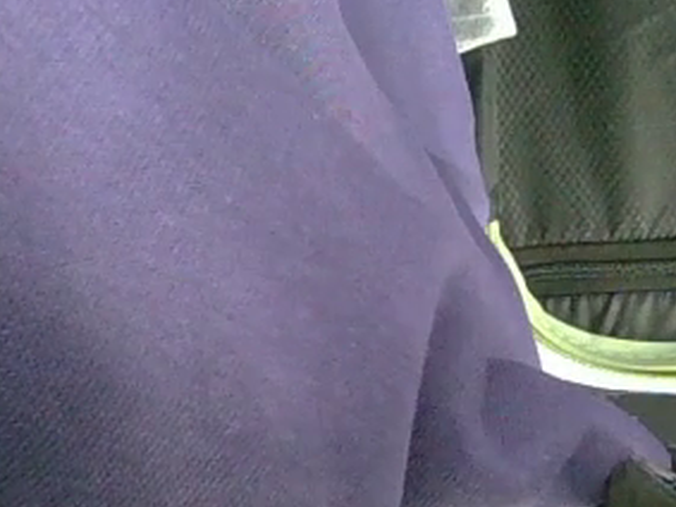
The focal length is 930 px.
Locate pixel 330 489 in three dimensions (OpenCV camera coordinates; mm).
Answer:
(-1, 27, 103)

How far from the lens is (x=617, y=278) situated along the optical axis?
1.409 ft

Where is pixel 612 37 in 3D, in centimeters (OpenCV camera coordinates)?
(11.5, -8.9, 39.8)

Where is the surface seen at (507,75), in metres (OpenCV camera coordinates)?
(0.073, -0.075, 0.407)

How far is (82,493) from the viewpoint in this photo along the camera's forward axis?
9.0 cm

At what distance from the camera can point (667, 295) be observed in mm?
428

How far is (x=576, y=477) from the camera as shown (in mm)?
143

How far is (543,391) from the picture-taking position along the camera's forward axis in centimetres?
14.5

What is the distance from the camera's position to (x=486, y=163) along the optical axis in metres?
0.388

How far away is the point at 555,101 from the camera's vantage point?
0.408m

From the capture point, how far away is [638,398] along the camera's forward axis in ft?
0.528

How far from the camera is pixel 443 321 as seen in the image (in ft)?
0.417
